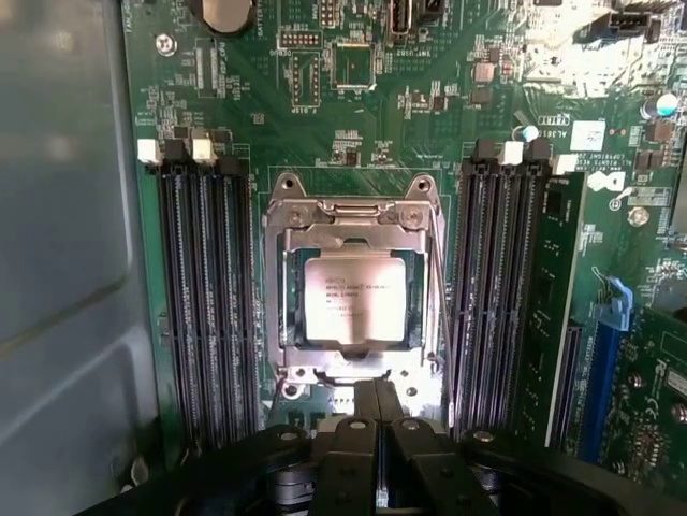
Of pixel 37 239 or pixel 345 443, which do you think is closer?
pixel 345 443

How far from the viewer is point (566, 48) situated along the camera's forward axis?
0.164 meters

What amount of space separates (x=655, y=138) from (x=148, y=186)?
0.207 m

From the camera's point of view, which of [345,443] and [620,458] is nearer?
[345,443]

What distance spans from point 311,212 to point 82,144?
0.084 meters

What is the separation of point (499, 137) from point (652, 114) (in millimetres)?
61

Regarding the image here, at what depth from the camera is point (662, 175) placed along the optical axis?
0.175m

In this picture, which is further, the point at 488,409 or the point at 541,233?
the point at 488,409

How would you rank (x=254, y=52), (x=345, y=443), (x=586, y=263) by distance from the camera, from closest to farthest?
(x=345, y=443)
(x=254, y=52)
(x=586, y=263)

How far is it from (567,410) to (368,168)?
14.1 centimetres

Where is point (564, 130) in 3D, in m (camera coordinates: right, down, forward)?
(0.090, -0.054, 0.171)

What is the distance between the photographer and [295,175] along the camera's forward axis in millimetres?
174

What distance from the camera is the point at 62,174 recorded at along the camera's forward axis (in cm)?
13.3

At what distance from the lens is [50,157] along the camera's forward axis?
4.99 inches

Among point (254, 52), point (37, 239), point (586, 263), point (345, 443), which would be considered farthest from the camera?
point (586, 263)

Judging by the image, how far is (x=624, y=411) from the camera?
0.177 metres

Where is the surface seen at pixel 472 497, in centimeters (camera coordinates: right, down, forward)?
(2.3, 4.1, 7.3)

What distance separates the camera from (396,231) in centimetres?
17.3

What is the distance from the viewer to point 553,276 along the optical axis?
163mm

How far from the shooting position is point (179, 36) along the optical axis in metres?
0.162

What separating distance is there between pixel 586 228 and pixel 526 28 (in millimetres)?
85

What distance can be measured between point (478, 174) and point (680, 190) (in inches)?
3.49

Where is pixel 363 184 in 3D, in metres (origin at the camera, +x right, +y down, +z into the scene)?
(0.009, -0.033, 0.176)
